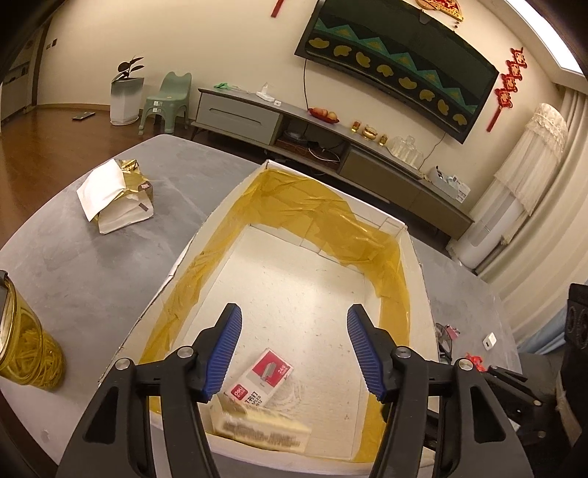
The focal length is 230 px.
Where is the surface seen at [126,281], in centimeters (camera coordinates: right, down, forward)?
(-20.8, 4.1, 22.4)

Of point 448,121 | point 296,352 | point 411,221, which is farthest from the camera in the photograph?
point 411,221

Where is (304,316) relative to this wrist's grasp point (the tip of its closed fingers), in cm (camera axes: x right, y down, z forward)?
(1.5, 5.2, 15.4)

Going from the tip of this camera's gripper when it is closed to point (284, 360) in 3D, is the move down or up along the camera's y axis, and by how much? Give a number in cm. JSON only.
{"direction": "down", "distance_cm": 9.1}

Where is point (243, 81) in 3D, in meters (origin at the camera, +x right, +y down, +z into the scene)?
(-0.393, -1.307, 1.381)

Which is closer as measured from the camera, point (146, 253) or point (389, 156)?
point (146, 253)

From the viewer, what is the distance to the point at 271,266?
1.061 ft

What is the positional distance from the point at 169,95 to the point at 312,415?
2.05 metres

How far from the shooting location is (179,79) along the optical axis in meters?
1.27

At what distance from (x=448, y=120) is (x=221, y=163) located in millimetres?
1678

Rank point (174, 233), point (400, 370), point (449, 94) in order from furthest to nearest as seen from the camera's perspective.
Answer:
point (449, 94), point (174, 233), point (400, 370)

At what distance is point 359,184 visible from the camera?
1446 mm

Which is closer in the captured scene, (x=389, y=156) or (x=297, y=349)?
(x=297, y=349)

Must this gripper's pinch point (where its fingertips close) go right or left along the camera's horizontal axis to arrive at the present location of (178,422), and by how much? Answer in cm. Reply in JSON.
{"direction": "left", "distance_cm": 3.2}

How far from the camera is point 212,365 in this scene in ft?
0.23

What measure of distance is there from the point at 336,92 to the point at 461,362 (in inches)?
70.12

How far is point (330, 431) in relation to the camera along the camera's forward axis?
18.4 cm

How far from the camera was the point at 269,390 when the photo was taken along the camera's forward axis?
190 millimetres

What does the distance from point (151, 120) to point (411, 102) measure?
88.90 inches

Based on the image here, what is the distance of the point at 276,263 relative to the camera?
0.33m

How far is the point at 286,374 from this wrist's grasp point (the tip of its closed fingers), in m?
0.12

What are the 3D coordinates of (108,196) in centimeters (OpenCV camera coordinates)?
(-25.6, -7.3, 22.9)

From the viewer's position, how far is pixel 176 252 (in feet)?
0.93

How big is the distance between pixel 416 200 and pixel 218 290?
5.095 ft

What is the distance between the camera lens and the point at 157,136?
49.9 cm

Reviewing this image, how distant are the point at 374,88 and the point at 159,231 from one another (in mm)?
1705
